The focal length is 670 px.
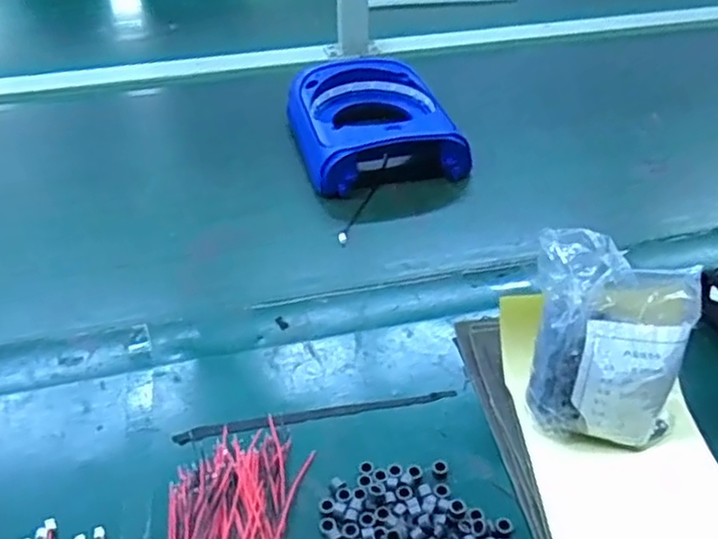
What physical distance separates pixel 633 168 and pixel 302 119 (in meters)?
0.370

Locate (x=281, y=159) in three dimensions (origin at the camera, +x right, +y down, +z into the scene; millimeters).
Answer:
(-91, -131, 800)

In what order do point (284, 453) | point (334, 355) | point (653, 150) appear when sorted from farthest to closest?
point (653, 150)
point (334, 355)
point (284, 453)

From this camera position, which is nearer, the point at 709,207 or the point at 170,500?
the point at 170,500

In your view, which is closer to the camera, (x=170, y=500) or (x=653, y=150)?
(x=170, y=500)

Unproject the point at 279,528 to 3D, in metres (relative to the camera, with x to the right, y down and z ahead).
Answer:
(-0.048, 0.156, 0.408)

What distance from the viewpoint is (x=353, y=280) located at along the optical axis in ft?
1.965

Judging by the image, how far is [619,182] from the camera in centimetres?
73.4

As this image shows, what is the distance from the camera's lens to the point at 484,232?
0.658m

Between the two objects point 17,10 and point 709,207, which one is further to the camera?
point 17,10

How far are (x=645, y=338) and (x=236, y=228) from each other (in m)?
0.403

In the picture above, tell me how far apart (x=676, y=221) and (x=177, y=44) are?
1.011 meters

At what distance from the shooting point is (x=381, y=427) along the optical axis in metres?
0.466

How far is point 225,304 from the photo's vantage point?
569 mm

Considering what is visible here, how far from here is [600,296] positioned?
40.7cm

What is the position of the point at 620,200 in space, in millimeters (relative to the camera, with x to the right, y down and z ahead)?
(278, -74, 716)

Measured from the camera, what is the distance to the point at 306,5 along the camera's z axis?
4.353 ft

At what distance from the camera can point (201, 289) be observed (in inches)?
23.20

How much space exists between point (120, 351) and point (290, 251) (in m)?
0.179

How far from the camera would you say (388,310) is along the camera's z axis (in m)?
0.567

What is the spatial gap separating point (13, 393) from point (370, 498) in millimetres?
279

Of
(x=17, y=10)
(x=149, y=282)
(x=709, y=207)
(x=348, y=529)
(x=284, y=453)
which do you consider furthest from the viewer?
(x=17, y=10)
